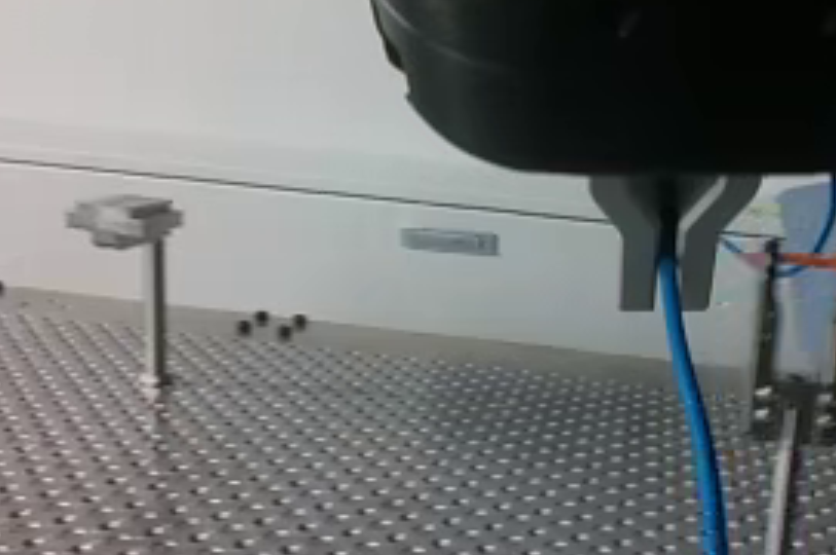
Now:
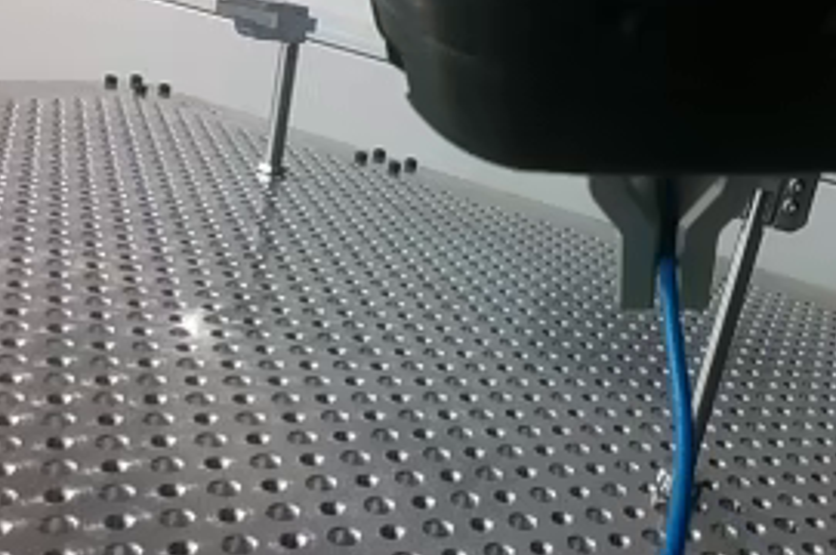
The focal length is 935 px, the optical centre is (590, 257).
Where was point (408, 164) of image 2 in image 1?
[297, 323]
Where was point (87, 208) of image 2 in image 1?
out of view
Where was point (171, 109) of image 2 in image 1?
[12, 316]
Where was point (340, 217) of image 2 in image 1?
[256, 427]
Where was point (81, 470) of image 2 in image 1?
out of view
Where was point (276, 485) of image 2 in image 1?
out of view
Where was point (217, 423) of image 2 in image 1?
out of view
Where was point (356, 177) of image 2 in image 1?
[249, 359]
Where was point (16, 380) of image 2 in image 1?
out of view
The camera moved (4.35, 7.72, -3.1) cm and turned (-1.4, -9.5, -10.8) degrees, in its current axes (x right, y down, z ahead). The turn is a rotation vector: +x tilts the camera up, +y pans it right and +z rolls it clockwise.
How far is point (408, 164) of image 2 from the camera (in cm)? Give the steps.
Match in image 1: (297, 323)
Lens distortion: small
Without the rotation = (297, 323) rotated by (1.4, 9.5, 10.8) degrees = (455, 258)
Disparity in y = 258 − 164 = 94 px
Pixels from centre = 258 − 257 = 1 px
Depth = (focal length × move down − pixels from centre × move ahead) ÷ disparity = (935 × 7.72 − 1 × (-3.1)) ÷ 94 = (7218.2 − (-3.1)) ÷ 94 = 7221.3 ÷ 94 = 76.8 cm
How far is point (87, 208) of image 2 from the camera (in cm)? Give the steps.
Match in image 1: out of view, so can't triangulate
Depth ≈ 48.4 cm
